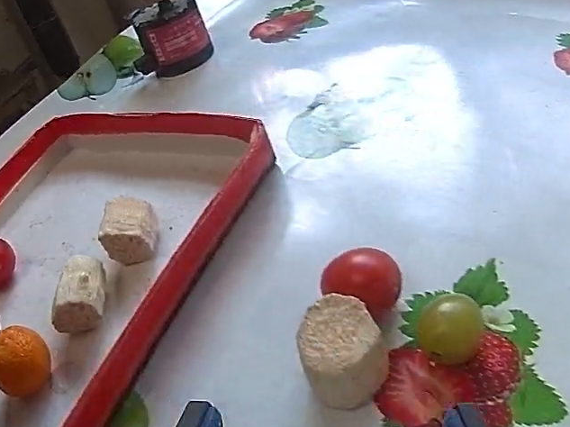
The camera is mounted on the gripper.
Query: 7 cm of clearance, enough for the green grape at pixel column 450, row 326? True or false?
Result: True
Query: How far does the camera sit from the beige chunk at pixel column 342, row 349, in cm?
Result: About 20.0 cm
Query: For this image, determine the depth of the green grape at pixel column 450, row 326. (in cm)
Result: About 20.4 cm
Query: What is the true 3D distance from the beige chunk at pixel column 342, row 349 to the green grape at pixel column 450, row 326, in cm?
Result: About 4.1 cm
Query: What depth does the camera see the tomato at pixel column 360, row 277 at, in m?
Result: About 0.221 m
